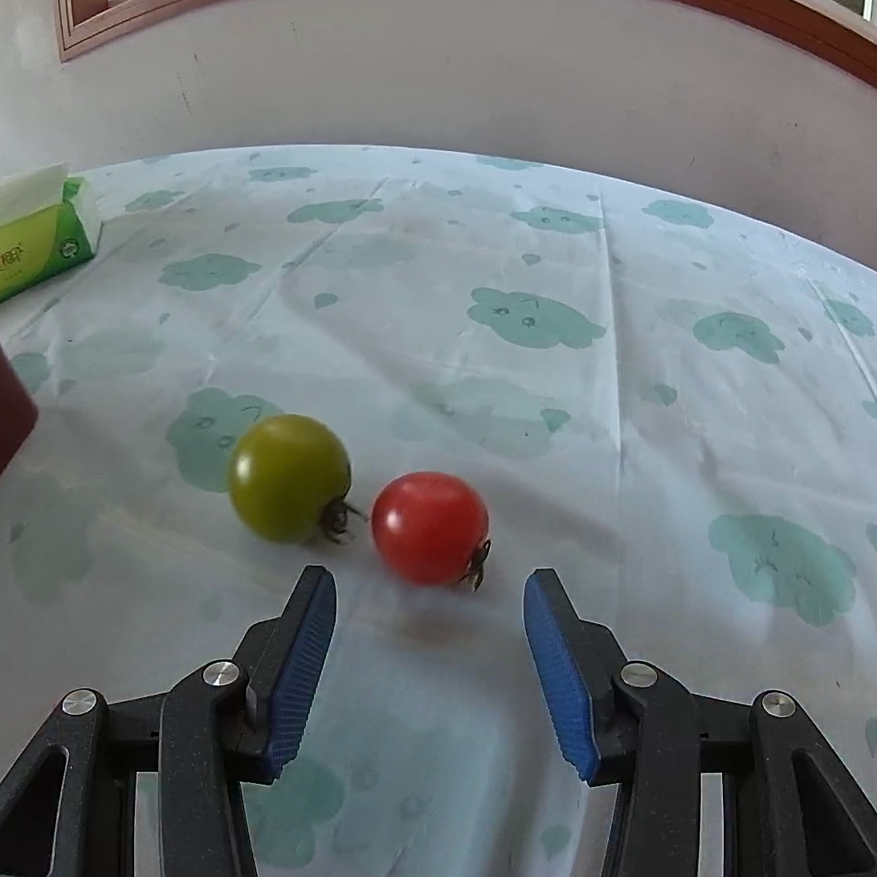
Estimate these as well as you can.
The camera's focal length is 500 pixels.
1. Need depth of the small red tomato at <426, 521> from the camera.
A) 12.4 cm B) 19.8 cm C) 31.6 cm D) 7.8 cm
A
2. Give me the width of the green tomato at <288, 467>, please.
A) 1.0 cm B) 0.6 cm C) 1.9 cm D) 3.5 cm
D
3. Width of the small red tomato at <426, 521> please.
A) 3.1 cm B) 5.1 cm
A
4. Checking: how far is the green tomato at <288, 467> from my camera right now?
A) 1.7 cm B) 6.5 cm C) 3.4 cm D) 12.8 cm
D
